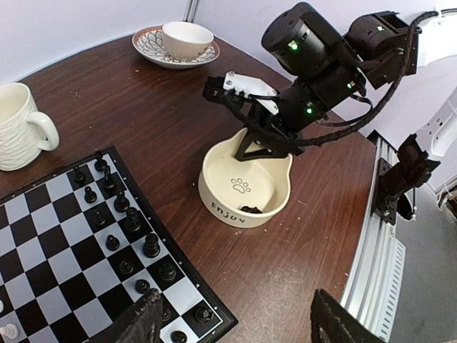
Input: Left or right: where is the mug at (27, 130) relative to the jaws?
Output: left
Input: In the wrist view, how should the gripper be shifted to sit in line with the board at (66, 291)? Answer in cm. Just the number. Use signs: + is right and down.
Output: -17.6, 9.6
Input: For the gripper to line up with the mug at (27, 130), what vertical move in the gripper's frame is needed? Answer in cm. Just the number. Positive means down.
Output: -5.0
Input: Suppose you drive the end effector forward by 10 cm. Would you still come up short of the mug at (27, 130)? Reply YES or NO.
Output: YES
